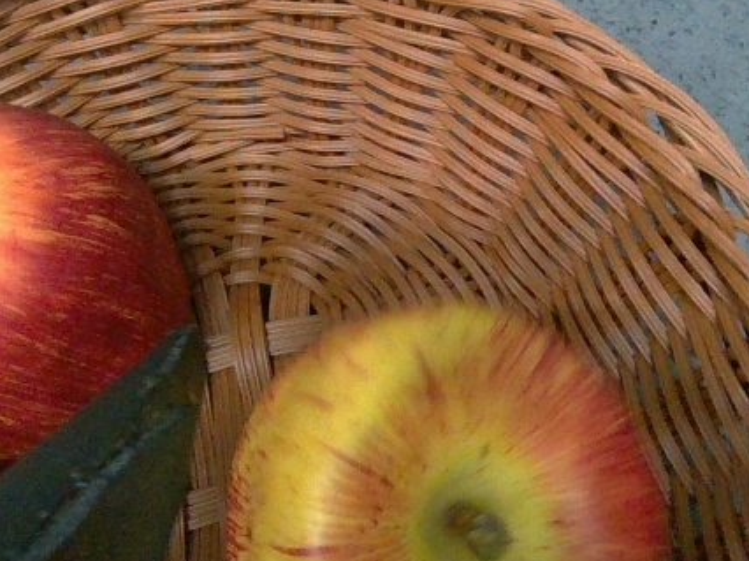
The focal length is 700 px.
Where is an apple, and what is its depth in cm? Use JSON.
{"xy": [449, 459], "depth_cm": 9.8}
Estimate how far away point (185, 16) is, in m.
0.168
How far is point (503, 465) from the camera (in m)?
0.099
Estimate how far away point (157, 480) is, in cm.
8.3
